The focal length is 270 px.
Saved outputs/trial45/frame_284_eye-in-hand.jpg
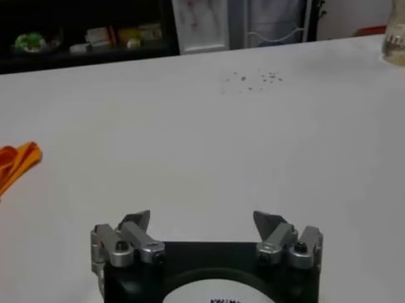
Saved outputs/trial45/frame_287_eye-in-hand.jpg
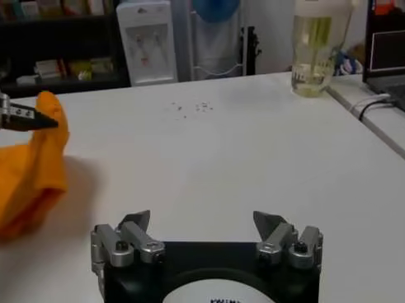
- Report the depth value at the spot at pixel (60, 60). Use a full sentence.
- Along the camera's viewing axis, the spot at pixel (60, 60) is 182.5 centimeters out.
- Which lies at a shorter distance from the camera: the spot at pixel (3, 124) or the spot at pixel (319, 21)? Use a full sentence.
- Comparing the spot at pixel (3, 124) and the spot at pixel (319, 21), the smaller distance from the camera belongs to the spot at pixel (3, 124).
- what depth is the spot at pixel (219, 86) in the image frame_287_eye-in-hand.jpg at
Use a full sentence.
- The spot at pixel (219, 86) in the image frame_287_eye-in-hand.jpg appears at a camera distance of 68.9 centimeters.
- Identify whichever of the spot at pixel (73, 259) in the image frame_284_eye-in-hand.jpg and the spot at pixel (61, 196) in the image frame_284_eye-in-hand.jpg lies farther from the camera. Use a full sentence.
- Between the spot at pixel (73, 259) in the image frame_284_eye-in-hand.jpg and the spot at pixel (61, 196) in the image frame_284_eye-in-hand.jpg, the more distant from the lens is the spot at pixel (61, 196) in the image frame_284_eye-in-hand.jpg.
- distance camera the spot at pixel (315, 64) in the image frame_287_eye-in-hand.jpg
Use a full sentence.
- The spot at pixel (315, 64) in the image frame_287_eye-in-hand.jpg appears at a camera distance of 56.9 centimeters.
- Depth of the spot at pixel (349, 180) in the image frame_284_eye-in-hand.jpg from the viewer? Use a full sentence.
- The depth of the spot at pixel (349, 180) in the image frame_284_eye-in-hand.jpg is 32.2 centimeters.
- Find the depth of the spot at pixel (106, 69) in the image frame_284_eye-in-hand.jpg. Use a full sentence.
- The scene depth at the spot at pixel (106, 69) in the image frame_284_eye-in-hand.jpg is 66.0 centimeters.
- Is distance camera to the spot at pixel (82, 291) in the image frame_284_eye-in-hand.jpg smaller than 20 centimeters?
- No
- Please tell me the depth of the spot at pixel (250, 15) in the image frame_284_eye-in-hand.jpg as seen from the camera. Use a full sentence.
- Looking through the camera, the spot at pixel (250, 15) in the image frame_284_eye-in-hand.jpg is about 181.6 centimeters away.
